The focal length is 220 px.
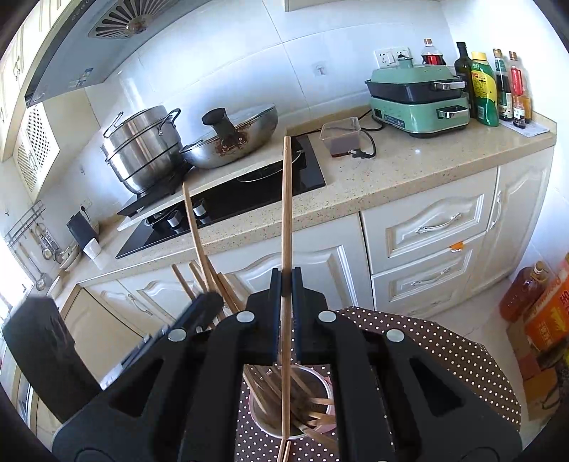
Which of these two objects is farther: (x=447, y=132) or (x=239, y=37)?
(x=239, y=37)

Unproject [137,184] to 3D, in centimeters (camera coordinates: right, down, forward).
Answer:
(-48.4, -11.3, 59.1)

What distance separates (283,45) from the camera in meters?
0.648

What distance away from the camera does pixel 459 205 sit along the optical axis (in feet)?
1.297

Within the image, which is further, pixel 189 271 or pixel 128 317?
pixel 128 317

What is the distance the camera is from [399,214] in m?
0.412

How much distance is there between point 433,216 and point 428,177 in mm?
113

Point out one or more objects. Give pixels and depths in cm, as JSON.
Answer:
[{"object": "dotted worktop", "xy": [445, 348], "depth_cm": 19.2}]

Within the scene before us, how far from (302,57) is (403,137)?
507 mm

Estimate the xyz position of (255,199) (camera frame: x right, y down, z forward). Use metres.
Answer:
(-0.074, -0.047, 0.519)

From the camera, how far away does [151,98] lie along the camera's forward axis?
0.744 metres

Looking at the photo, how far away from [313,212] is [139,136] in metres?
0.554

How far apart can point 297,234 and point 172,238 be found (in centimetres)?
34.7

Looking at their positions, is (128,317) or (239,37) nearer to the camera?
(239,37)

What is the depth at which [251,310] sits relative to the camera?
3.31 inches

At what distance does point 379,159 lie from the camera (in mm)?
460

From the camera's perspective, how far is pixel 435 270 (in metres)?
0.527

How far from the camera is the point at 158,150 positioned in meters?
0.574
